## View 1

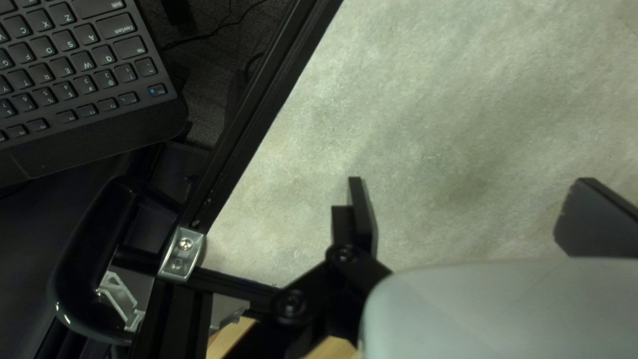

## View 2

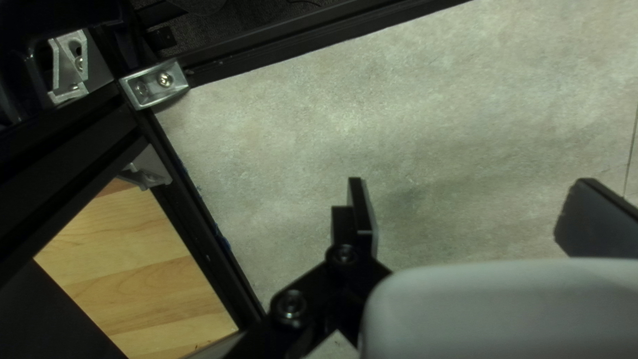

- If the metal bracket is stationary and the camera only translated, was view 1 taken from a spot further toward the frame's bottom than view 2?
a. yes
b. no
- b
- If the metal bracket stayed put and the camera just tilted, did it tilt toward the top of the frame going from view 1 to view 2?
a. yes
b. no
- b
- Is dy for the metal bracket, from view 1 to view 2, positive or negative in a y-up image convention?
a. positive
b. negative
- a
